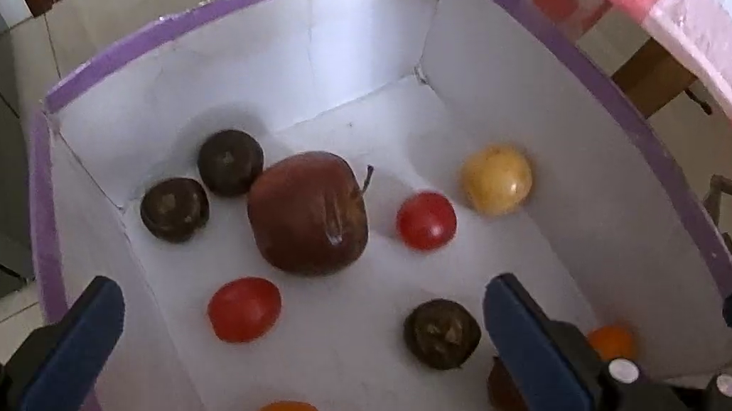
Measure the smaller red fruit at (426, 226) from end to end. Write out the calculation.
Physical size ≈ 3.5 cm
Edge pixels: (426, 191), (426, 250)
Size in pixels = 250 − 191 = 59 px
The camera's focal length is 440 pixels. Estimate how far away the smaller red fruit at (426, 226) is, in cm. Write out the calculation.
Depth = focal length × physical size / size in pixels = 440 × 3.5 / 59 = 26.1 cm
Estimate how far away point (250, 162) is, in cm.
26.0
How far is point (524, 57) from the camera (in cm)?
22.2
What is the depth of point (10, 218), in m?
0.634
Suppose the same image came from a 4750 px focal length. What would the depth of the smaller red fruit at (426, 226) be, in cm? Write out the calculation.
Depth = focal length × physical size / size in pixels = 4750 × 3.5 / 59 = 281.8 cm
